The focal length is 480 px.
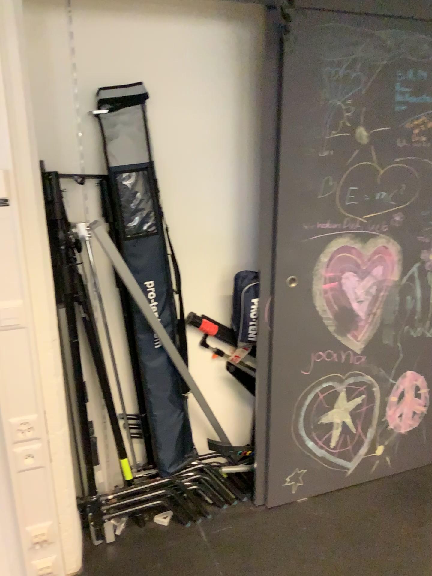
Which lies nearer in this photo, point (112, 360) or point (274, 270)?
point (274, 270)

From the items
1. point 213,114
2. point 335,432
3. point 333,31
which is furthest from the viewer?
point 335,432

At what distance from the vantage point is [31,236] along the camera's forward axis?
145 centimetres

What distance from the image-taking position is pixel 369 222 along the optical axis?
6.34 ft

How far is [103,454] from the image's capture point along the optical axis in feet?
6.77

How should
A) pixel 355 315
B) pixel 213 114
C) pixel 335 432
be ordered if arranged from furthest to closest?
pixel 335 432, pixel 355 315, pixel 213 114

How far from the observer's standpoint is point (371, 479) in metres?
2.31

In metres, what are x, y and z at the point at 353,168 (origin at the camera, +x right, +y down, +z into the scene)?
(0.53, -0.44, 1.84)

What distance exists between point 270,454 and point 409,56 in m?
1.71

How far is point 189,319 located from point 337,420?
817 mm

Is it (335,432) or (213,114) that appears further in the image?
(335,432)

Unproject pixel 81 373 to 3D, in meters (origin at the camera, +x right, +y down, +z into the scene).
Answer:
(-0.54, 0.37, 1.91)

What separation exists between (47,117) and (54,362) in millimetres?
868

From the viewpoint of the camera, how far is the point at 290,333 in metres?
1.94

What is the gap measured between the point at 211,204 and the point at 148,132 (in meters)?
0.39

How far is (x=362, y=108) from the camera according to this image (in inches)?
70.1

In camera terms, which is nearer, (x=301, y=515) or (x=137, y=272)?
(x=137, y=272)

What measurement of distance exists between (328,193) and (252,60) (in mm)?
616

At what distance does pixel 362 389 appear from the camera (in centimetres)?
216

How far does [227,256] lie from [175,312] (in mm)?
337

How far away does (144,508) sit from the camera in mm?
2059

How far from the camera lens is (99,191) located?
1837 millimetres

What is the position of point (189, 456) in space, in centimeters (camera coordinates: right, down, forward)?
(-12, 79, 214)
